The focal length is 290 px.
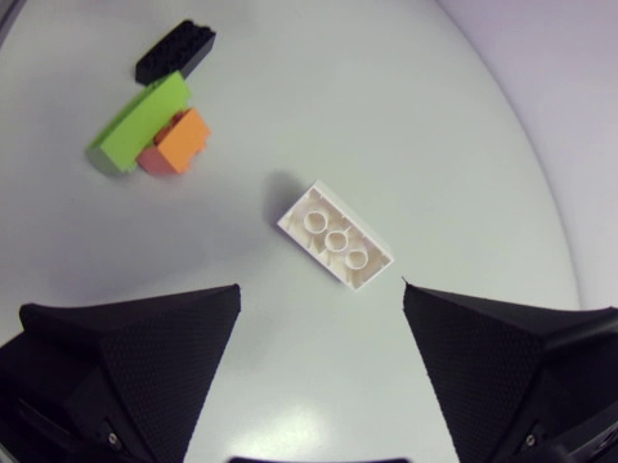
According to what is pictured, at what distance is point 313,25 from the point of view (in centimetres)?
26.1

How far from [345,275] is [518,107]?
645 mm

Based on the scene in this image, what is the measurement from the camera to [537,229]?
0.38 metres

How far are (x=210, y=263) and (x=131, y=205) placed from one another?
0.182 ft

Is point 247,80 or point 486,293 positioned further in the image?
point 486,293

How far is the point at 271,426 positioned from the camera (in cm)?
13.9

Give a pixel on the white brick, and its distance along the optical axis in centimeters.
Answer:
(335, 238), 17.3 centimeters

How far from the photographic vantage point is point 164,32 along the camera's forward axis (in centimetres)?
17.8

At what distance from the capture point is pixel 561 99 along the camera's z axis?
1.332 feet

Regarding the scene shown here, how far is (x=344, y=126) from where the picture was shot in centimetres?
23.0

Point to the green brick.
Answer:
[138,122]

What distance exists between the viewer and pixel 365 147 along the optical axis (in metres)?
0.23

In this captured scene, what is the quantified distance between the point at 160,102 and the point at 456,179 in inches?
11.31

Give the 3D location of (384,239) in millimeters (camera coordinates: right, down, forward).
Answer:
(56, 6, 214)

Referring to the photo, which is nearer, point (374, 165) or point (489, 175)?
point (374, 165)

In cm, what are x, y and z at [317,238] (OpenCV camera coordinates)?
(0.5, 0.4, 17.2)

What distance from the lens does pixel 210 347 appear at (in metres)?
0.09

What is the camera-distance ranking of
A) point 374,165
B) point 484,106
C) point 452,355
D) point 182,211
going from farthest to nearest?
point 484,106 → point 374,165 → point 182,211 → point 452,355

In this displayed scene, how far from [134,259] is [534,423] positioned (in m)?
0.17
